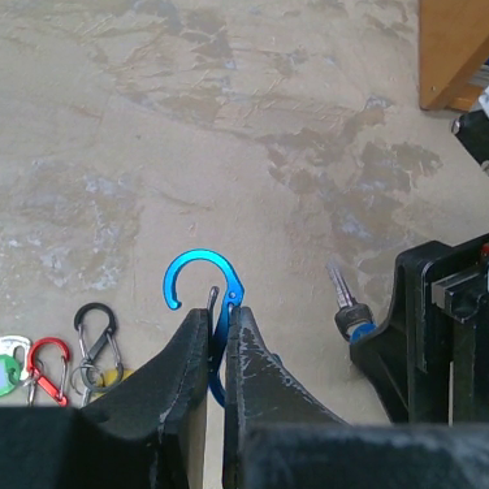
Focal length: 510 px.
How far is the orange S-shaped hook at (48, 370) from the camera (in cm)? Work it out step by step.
Actual size ≈ 3.1 cm
Opposite edges: (48, 337), (48, 394)
Apparent size = 394 - 337 = 57 px
Distance from the camera = focal length * actual size / apparent size = 510 * 3.1 / 57 = 27.7 cm
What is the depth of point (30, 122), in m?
0.326
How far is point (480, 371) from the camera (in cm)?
18.8
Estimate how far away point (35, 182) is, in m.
0.313
